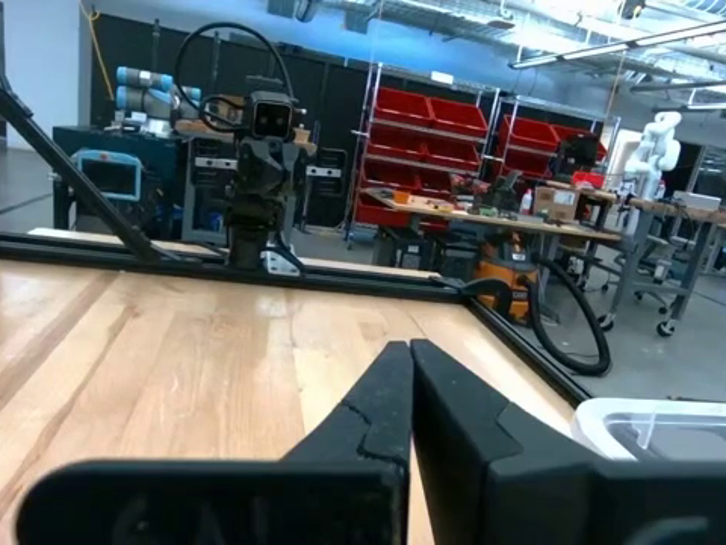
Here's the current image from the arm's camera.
Work out how far the spot at pixel (x=360, y=388) is from the camera's viewpoint. Tell me briefly. Somewhere near 0.3 feet.
How far from the spot at pixel (x=145, y=197) is the spot at pixel (x=11, y=193)? Tell me briefly. Close to 7.2 feet.
Range to the spot at pixel (x=11, y=348)? Tell me briefly. It's about 1.5 feet away.
How far away from the viewer does the spot at pixel (x=632, y=397) sit? Tell me briefly. Somewhere near 8.5 feet.
6 feet — is the spot at pixel (x=626, y=249) closer than that to the camera? Return a boolean. false
The spot at pixel (x=11, y=348) and the spot at pixel (x=634, y=232): distance? Tell me briefly. The distance is about 12.7 feet.
